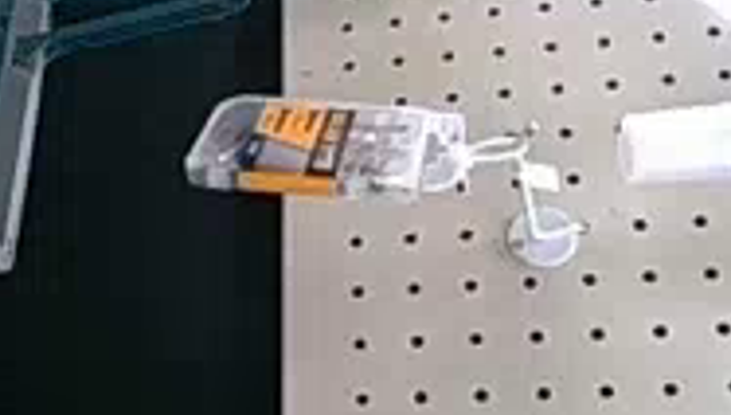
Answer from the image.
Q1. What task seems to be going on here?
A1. The robot seems to be hanging a package on a hook or taking it off.

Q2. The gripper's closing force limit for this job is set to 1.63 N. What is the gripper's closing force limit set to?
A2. 1.63 N

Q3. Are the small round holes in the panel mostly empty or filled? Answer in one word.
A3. Empty

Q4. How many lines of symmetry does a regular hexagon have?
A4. A regular hexagon has six lines of symmetry.

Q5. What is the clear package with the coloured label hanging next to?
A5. It is hanging next to a pale hook on the panel with holes.

Q6. Quick one: the spot at pixel column 13, row 189 nearer the lens than the spot at column 181, row 272? Reply YES or NO.
A6. YES

Q7. The spot at pixel column 13, row 189 and the spot at column 357, row 295: distance?
A7. 20.0 cm

